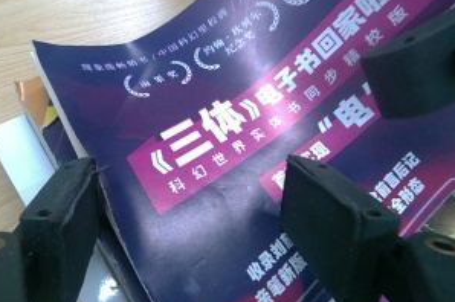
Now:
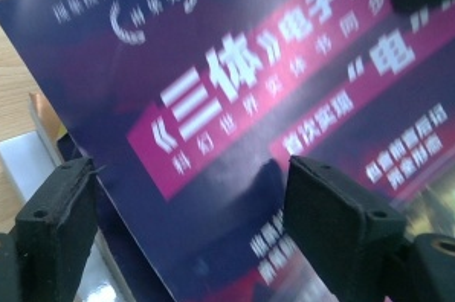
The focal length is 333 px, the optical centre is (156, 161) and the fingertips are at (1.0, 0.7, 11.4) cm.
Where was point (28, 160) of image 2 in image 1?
[18, 146]
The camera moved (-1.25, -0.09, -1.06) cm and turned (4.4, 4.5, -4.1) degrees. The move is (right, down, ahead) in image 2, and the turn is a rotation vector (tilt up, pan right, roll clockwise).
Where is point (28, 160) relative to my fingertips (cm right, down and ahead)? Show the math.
Match in image 1: (18, 146)
Lens distortion: small
With the camera's turn undone = (18, 146) rotated by (-4.4, -4.5, 4.1) degrees = (-13, 160)
Parallax in x = -13 - 28 = -41 px
Pixels from centre = -13 - 156 = -169 px
Depth = (focal length · move right - pixels from centre · move ahead) / parallax = (333 · (-1.25) - (-169) · (-1.06)) / (-41) = (-416.25 - 179.14) / (-41) = -595.39 / (-41) = 14.5 cm
Right of the camera = (x - centre x) · depth / focal length = (28 - 156) · 14.5 / 333 = -5.6 cm
Down from the camera = (y - centre y) · depth / focal length = (160 - 161) · 14.5 / 333 = 0.0 cm
Offset = (right, down, depth) - fingertips = (-5.6, 0.0, 14.5) - (1.0, 0.7, 11.4) = (-6.6, -0.7, 3.1) cm
Would closing now pinch that exact spot? no
